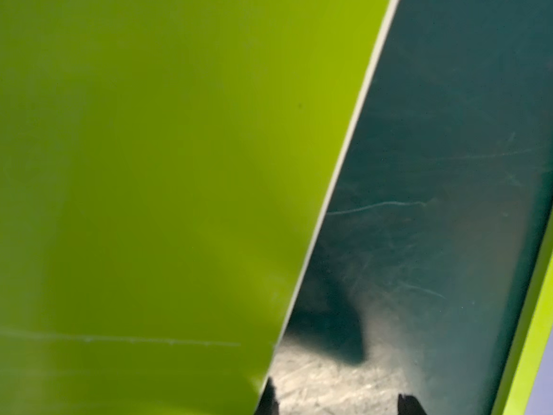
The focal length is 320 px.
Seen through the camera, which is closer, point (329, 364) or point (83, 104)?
point (83, 104)

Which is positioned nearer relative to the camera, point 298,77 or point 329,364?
point 298,77

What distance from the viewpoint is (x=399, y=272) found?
9.2 centimetres

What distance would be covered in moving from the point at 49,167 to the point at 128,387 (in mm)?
52

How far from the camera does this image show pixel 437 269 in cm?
9.4

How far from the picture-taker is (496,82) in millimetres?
81

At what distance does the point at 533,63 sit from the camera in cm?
8.1

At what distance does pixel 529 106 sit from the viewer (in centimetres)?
8.4

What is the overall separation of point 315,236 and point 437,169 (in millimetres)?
40

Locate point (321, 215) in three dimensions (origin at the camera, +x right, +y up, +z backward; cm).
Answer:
(1.2, -0.2, -8.4)

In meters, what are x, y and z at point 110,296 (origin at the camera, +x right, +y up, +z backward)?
(-0.036, -0.019, -0.081)

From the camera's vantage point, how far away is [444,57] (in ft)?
0.254

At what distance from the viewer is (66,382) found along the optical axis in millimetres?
85

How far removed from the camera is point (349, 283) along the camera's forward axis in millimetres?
90

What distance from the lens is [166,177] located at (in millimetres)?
75

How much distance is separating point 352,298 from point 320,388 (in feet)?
0.096

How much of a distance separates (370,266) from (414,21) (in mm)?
62

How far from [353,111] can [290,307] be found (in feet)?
0.169

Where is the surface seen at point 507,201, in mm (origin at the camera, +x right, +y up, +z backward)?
(75, 2, -92)

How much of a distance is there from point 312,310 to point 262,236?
26mm
